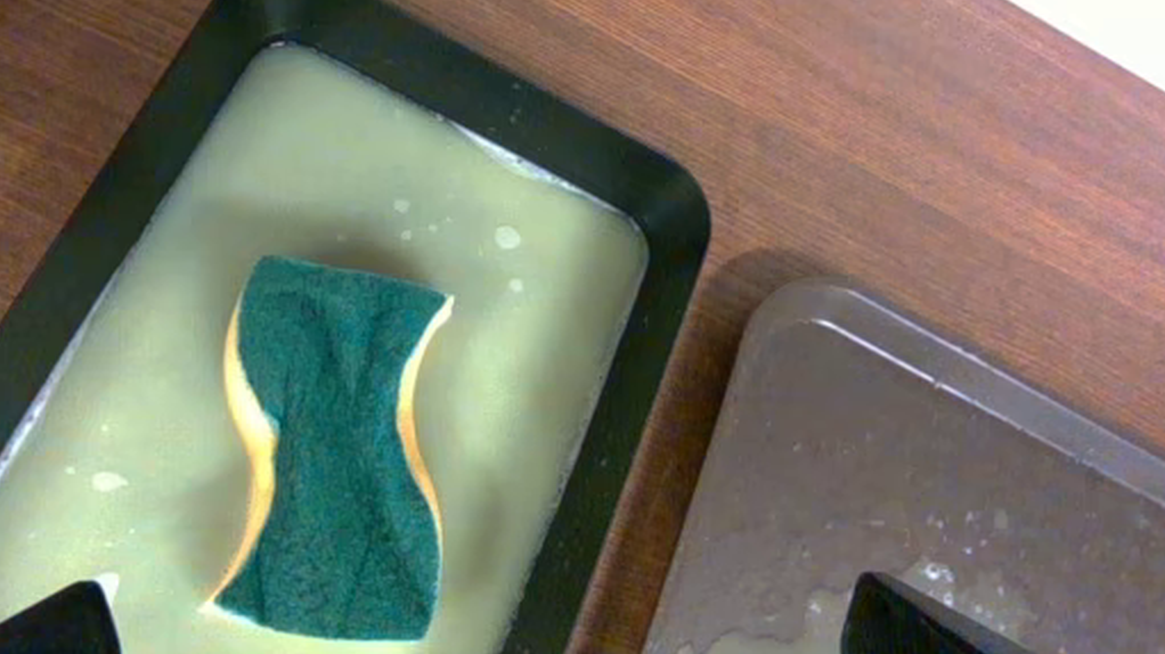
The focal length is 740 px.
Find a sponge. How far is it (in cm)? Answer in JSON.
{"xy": [338, 559], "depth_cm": 21.8}
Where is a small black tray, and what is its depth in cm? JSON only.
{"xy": [283, 3], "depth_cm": 26.9}
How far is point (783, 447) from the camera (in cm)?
30.5
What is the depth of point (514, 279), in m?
0.29
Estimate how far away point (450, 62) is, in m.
0.27
